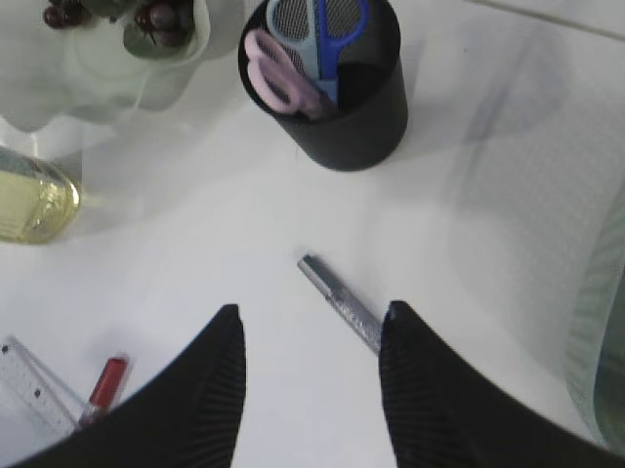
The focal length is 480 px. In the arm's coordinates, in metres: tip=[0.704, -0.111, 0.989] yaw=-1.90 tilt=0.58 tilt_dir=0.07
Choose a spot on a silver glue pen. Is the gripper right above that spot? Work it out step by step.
Silver glue pen: pixel (367, 327)
Where the gripper would land: (379, 284)
Offset right in the picture ≈ -0.008 m
Offset up in the picture ≈ -0.026 m
Picture right, in the arm's axes = (cos(yaw), sin(yaw)) = (cos(-1.90), sin(-1.90)) = (-0.323, -0.946)
Picture up, in the arm's axes = (-sin(yaw), cos(yaw)) = (0.946, -0.323)
Move = offset right * picture right + offset up * picture up = -0.008 * (-0.323, -0.946) + (-0.026) * (0.946, -0.323) = (-0.022, 0.016) m
Target = tip + move = (0.704, -0.111) + (-0.022, 0.016) = (0.682, -0.095) m
Distance to move = sqrt((-0.022)^2 + 0.016^2) = 0.027 m
Lined up (within 0.02 m)? 0.027 >= 0.02, so no
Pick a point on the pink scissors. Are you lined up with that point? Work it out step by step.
Pink scissors: pixel (287, 93)
Where the gripper would land: (379, 284)
Offset right in the picture ≈ -0.036 m
Offset up in the picture ≈ 0.101 m
Picture right, in the arm's axes = (cos(yaw), sin(yaw)) = (cos(-1.90), sin(-1.90)) = (-0.323, -0.946)
Picture up, in the arm's axes = (-sin(yaw), cos(yaw)) = (0.946, -0.323)
Move = offset right * picture right + offset up * picture up = -0.036 * (-0.323, -0.946) + 0.101 * (0.946, -0.323) = (0.107, 0.001) m
Target = tip + move = (0.704, -0.111) + (0.107, 0.001) = (0.811, -0.110) m
Distance to move = sqrt(0.107^2 + 0.001^2) = 0.107 m
Lined up (within 0.02 m)? 0.107 >= 0.02, so no
